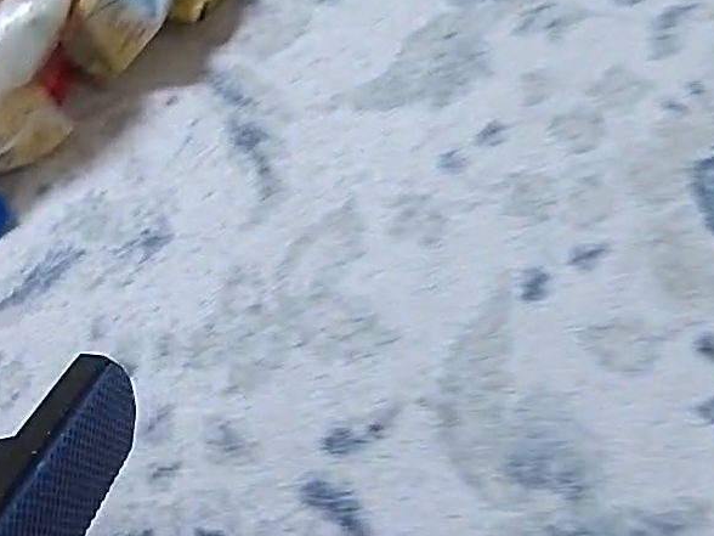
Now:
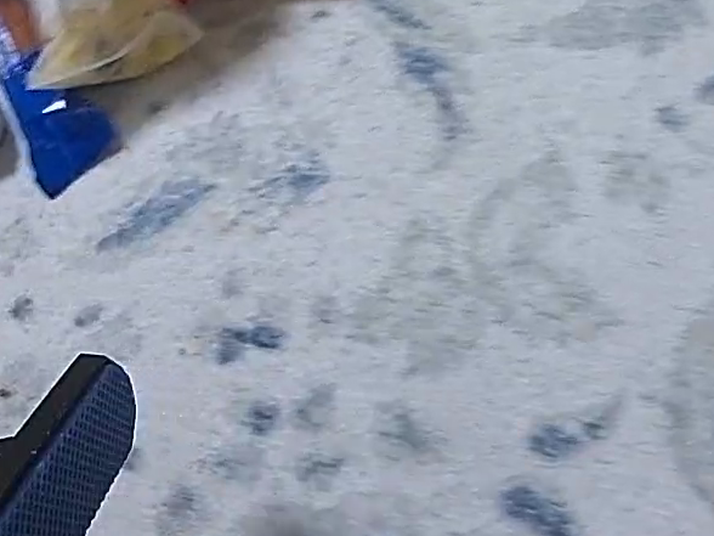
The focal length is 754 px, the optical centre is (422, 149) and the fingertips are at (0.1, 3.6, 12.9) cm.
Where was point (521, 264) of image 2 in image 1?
[319, 297]
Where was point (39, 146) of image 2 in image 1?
out of view
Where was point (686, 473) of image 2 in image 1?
[457, 465]
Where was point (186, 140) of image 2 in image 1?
[65, 215]
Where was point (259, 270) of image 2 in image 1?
[117, 317]
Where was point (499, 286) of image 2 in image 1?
[301, 316]
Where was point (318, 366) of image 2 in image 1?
[161, 391]
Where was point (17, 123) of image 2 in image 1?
out of view
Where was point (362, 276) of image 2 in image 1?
[194, 316]
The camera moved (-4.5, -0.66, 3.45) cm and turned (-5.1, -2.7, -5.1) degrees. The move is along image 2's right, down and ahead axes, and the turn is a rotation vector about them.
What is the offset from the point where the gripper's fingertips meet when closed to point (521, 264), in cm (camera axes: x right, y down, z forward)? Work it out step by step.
Match in image 1: (319, 297)
Lens distortion: small
With the camera's turn undone = (319, 297) rotated by (5.1, 2.7, 5.1) degrees = (347, 220)
Disparity in x = 347 - 521 = -174 px
Pixels from centre = 347 - 422 = -75 px
Depth = (focal length · move right - pixels from centre · move ahead) / disparity = (754 · (-4.5) - (-75) · 3.45) / (-174) = (-3393 - (-258.75)) / (-174) = -3134.25 / (-174) = 18.0 cm
Right of the camera = (x - centre x) · depth / focal length = (521 - 422) · 18.0 / 754 = 2.4 cm
Down from the camera = (y - centre y) · depth / focal length = (264 - 149) · 18.0 / 754 = 2.7 cm
From the fingertips = (right, down, depth) - fingertips = (2.4, 2.7, 18.0) - (0.1, 3.6, 12.9) = (2.3, -0.9, 5.1) cm
Would closing now pinch that exact spot? no
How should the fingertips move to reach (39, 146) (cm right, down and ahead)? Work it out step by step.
Match in image 1: out of view, so can't triangulate
Estimated depth ≈ 21.2 cm
Right of the camera ≈ -11.8 cm
Down from the camera ≈ -0.1 cm
From the fingertips = (right, down, depth) - fingertips = (-11.8, -0.1, 21.2) - (0.1, 3.6, 12.9) = (-11.9, -3.7, 8.3) cm
Would closing now pinch that exact spot? no
